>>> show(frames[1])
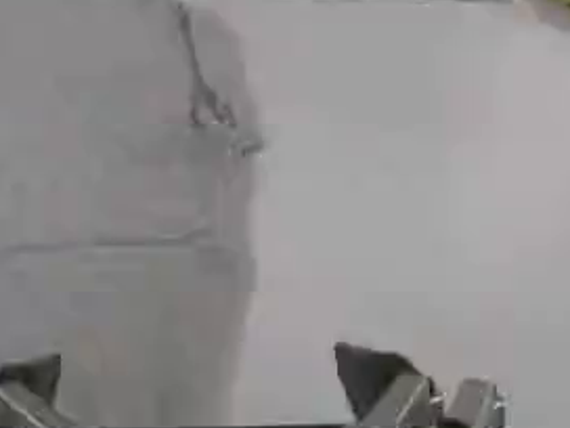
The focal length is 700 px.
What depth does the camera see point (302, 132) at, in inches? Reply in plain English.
Roughly 17.7 inches.

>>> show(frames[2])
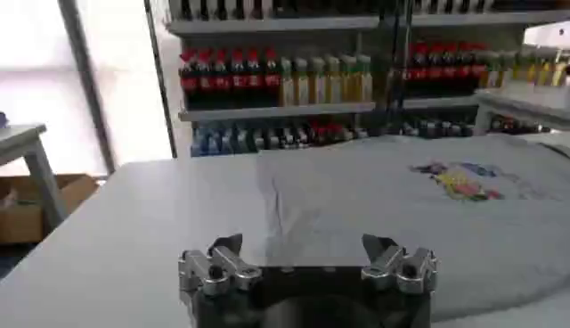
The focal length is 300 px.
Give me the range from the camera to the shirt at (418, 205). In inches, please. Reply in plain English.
Approximately 15.6 inches.

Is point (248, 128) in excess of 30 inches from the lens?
Yes

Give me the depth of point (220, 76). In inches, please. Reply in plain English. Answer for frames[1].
Depth: 19.5 inches.

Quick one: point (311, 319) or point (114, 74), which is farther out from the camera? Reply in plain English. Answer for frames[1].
Point (114, 74) is more distant.

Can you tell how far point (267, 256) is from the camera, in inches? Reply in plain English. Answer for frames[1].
It's about 13.5 inches away.

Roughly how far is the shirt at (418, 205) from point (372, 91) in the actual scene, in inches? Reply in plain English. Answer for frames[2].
Best guess: 42.2 inches.

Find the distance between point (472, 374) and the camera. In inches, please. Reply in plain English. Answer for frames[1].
About 12.1 inches from the camera.

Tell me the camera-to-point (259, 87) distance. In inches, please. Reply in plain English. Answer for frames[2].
I'd say 50.9 inches.

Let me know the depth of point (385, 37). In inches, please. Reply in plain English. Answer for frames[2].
Approximately 48.2 inches.

